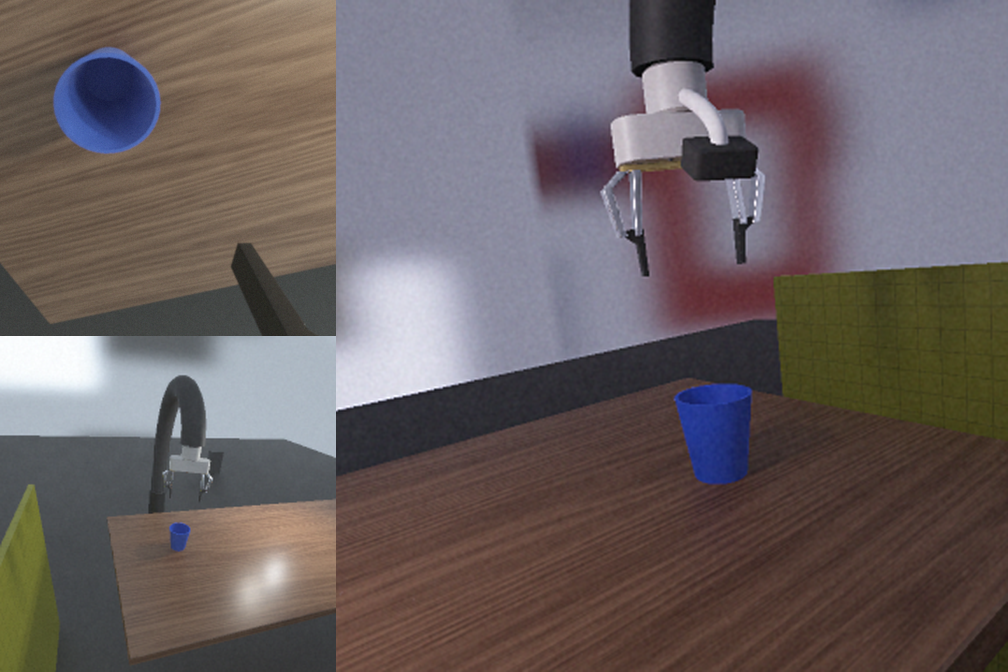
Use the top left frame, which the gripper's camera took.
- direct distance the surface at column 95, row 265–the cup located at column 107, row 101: 255 mm
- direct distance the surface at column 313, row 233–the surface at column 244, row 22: 306 mm
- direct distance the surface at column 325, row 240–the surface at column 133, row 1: 402 mm
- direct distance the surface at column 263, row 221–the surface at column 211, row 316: 1528 mm
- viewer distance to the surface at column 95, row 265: 420 mm
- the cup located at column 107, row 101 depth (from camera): 281 mm
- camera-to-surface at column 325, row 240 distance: 453 mm
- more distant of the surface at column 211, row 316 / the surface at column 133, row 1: the surface at column 211, row 316
